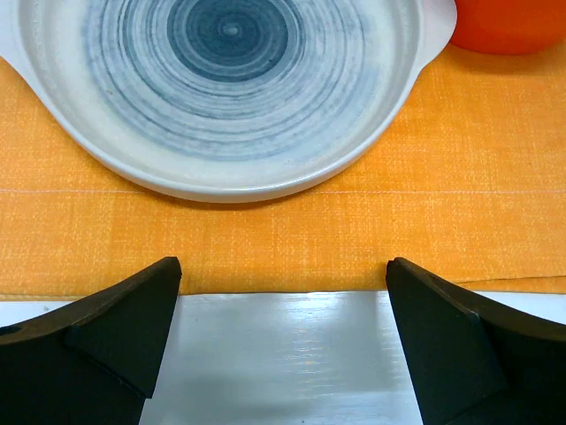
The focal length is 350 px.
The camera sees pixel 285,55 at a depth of 17.4 centimeters.
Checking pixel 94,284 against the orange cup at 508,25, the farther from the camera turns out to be the orange cup at 508,25.
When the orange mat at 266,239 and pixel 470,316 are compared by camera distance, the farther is the orange mat at 266,239.
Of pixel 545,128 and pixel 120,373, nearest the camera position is pixel 120,373.
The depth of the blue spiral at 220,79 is 16.8 centimeters.
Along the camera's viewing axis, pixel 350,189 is 16.6 centimeters out.
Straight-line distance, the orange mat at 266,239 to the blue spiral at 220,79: 8.0 centimeters.
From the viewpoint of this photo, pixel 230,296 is 15.4 centimeters away.
